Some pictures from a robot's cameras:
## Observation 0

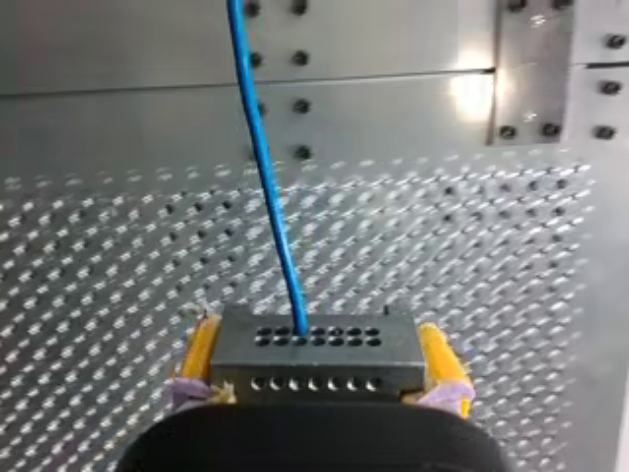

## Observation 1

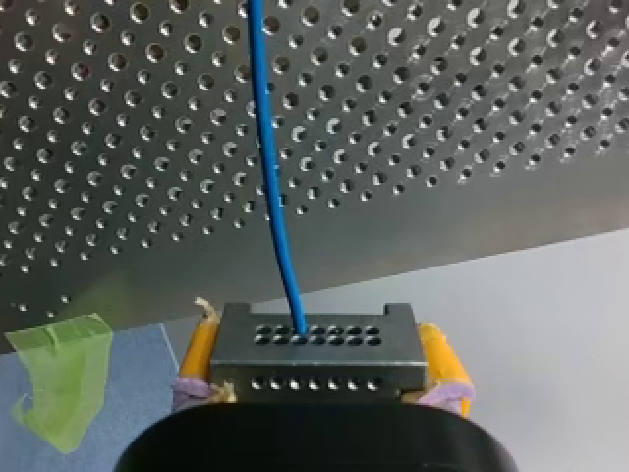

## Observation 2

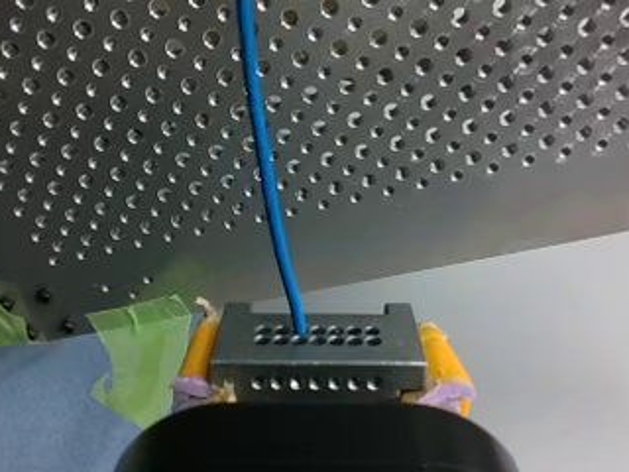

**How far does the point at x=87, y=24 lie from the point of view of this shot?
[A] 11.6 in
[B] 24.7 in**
[A] 11.6 in

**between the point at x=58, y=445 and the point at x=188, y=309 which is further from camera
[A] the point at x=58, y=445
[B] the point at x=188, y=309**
[A] the point at x=58, y=445

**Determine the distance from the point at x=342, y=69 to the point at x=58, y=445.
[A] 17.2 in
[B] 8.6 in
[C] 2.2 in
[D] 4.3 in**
[A] 17.2 in

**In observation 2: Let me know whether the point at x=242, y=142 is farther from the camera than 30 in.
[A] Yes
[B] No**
[B] No

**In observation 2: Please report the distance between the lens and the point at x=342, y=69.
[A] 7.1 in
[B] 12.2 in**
[B] 12.2 in

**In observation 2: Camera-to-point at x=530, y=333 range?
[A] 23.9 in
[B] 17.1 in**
[B] 17.1 in

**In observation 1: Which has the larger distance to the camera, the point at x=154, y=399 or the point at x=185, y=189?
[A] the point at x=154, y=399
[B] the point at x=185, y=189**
[A] the point at x=154, y=399

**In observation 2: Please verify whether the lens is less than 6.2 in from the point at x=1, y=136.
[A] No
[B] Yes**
[A] No

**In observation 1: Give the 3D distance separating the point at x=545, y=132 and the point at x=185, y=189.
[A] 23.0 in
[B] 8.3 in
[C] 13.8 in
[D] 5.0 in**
[B] 8.3 in

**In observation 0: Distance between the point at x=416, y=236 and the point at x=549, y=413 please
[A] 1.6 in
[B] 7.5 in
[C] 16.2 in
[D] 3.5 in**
[B] 7.5 in

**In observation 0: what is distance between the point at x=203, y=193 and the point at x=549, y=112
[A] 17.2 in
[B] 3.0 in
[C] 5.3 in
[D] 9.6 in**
[D] 9.6 in

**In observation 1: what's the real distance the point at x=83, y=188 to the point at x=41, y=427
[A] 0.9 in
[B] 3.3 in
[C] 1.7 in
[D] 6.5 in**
[D] 6.5 in

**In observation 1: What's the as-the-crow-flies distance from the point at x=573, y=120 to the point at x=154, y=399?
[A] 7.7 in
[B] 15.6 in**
[B] 15.6 in

